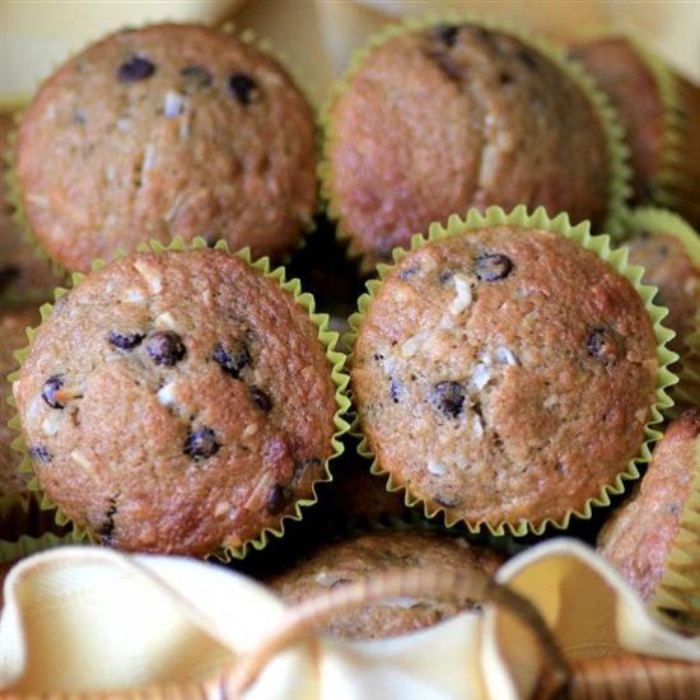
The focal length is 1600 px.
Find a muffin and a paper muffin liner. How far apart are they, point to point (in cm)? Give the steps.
Muffin: pixel (180, 404), depth ≈ 32.0 cm
Paper muffin liner: pixel (322, 339), depth ≈ 34.2 cm
Difference across the image ≈ 3.1 cm
Depth difference = 34.2 − 32.0 = 2.2 cm
Total distance = √(difference across the image² + depth difference²) = √(3.1² + 2.2²) = 3.8 cm
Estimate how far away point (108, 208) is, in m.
0.370
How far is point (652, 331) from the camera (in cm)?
34.4
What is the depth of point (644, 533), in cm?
32.2
